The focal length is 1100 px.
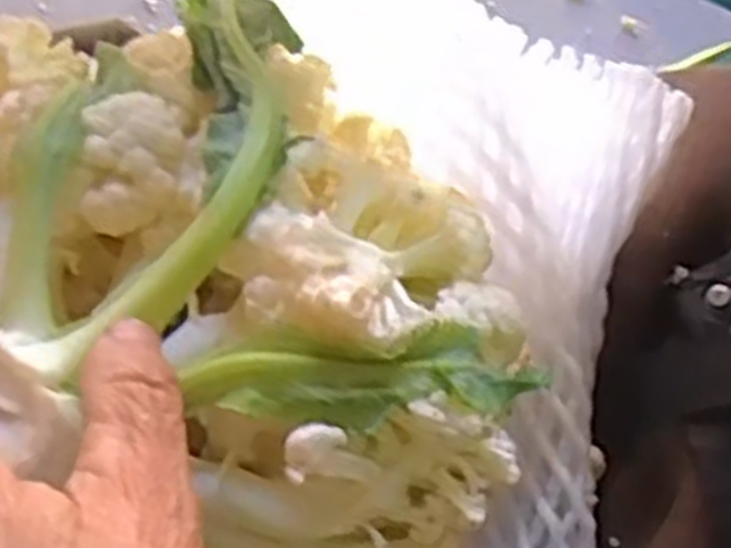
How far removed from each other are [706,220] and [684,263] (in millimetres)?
18

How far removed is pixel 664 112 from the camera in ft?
1.124

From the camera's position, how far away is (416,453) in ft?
0.816

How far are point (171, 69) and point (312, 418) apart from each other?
0.363ft

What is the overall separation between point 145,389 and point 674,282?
0.222m

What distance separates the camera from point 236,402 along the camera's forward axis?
240 mm

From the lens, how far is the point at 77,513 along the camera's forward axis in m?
0.198

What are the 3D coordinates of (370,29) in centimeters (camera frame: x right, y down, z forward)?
(0.2, -8.0, 36.4)

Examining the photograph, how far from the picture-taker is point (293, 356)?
241 millimetres

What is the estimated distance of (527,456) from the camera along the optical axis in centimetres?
32.4

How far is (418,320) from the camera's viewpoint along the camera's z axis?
0.244 metres

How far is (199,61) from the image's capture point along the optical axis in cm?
29.1

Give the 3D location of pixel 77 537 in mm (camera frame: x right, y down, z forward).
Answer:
(-51, 47, 193)

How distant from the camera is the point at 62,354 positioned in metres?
0.251

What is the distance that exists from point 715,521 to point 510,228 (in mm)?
104

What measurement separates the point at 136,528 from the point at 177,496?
1.4 cm

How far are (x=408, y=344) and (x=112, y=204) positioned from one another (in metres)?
0.086

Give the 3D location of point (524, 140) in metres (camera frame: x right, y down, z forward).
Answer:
(0.056, -0.046, 0.387)
